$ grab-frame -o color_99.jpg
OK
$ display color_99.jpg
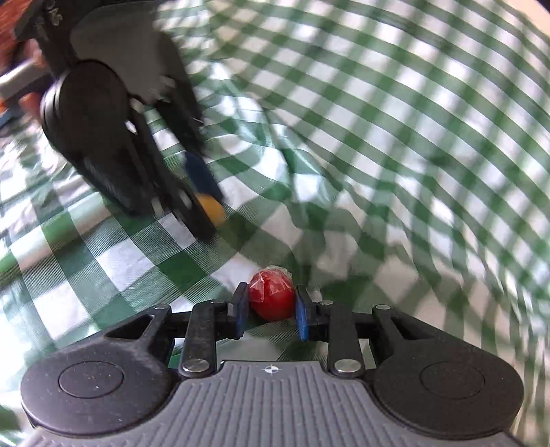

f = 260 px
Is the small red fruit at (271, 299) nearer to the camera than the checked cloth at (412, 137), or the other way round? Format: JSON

{"value": "small red fruit"}

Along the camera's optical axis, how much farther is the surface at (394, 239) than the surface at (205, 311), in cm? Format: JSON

{"value_cm": 12.1}

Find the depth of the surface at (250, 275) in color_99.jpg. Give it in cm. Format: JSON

{"value_cm": 17.1}

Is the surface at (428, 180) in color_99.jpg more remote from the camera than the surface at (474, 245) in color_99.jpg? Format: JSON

{"value": true}

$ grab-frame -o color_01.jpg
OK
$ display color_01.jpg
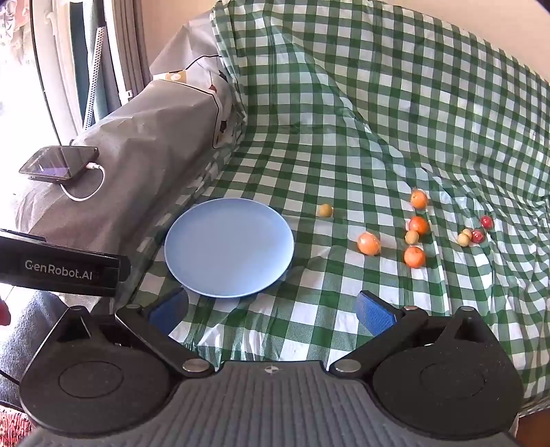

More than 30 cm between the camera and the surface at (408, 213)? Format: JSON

{"value": true}

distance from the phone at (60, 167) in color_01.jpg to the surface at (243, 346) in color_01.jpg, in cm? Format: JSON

{"value_cm": 36.0}

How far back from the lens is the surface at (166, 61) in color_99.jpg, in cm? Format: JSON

{"value_cm": 13.1}

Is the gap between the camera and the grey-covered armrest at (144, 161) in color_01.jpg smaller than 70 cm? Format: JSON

{"value": true}

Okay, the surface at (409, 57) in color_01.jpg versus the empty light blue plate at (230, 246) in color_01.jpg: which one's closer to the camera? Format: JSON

{"value": "empty light blue plate at (230, 246) in color_01.jpg"}

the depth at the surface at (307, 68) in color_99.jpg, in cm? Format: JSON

{"value_cm": 33.7}

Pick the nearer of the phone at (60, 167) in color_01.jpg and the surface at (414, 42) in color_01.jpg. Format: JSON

{"value": "phone at (60, 167) in color_01.jpg"}

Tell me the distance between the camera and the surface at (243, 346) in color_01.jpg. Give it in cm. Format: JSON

{"value_cm": 29.5}

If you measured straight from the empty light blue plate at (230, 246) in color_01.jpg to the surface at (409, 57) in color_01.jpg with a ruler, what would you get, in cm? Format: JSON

{"value_cm": 65.1}

